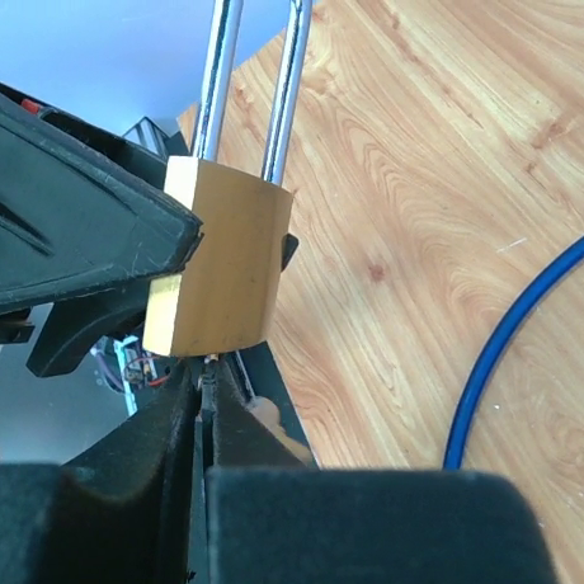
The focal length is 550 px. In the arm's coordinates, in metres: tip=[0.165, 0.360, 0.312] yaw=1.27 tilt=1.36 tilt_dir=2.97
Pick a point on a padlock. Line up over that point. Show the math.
Padlock: pixel (210, 310)
Where the gripper would land: (204, 373)
Gap right in the image ≈ 0.016 m
Gap up in the image ≈ 0.007 m
Image right, in the arm's axes = (cos(yaw), sin(yaw)) = (cos(1.27), sin(1.27)) = (0.296, 0.955)
Image up, in the arm's axes = (-sin(yaw), cos(yaw)) = (-0.955, 0.296)
Move = gap right × image right + gap up × image up = 0.016 × (0.296, 0.955) + 0.007 × (-0.955, 0.296) = (-0.002, 0.017) m
New position = tip + move = (0.165, 0.360) + (-0.002, 0.017) = (0.163, 0.377) m
Length of the move = √((-0.002)² + 0.017²) = 0.017 m
Already lined up (within 0.02 m)? 0.017 < 0.02, so yes
